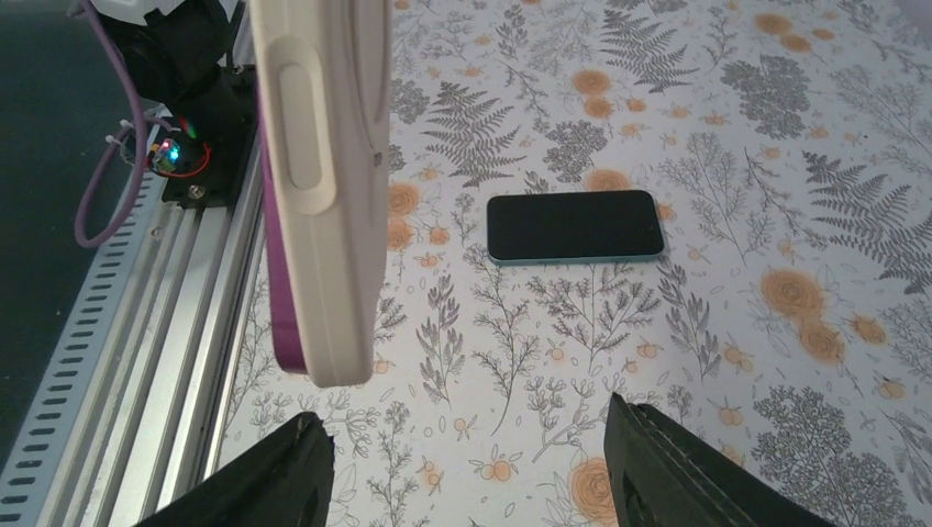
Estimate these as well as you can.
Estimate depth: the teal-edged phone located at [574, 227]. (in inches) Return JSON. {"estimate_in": 16.0}
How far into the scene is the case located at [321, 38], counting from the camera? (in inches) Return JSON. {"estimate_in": 2.8}
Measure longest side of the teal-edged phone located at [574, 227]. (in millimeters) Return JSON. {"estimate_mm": 146}
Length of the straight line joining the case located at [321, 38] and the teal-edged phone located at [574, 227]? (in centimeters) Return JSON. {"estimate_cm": 35.3}
